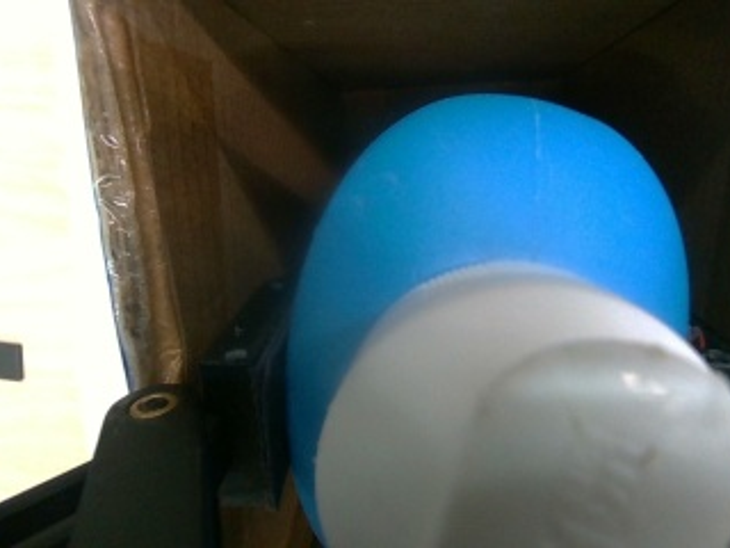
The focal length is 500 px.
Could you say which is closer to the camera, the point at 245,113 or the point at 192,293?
the point at 192,293

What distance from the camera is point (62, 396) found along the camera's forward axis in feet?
0.934

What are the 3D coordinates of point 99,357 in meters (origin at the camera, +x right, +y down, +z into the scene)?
(-0.141, 0.044, 0.274)

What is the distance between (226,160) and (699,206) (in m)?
0.093

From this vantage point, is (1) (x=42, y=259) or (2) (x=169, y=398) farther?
(1) (x=42, y=259)

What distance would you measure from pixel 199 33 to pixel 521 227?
6.0 cm

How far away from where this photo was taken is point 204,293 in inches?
3.06

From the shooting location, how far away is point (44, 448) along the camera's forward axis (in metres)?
0.294

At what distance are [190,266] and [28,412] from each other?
28.3 centimetres

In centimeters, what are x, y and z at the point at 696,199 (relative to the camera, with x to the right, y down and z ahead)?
(6.7, -1.5, 9.4)

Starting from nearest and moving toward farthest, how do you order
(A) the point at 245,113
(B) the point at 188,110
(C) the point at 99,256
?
(B) the point at 188,110 < (A) the point at 245,113 < (C) the point at 99,256

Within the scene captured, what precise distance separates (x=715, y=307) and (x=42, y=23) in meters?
0.293

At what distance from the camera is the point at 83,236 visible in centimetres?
26.2

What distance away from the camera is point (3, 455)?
0.981ft

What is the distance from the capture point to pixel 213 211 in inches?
3.56

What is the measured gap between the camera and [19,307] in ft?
0.911

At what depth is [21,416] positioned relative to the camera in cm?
29.2
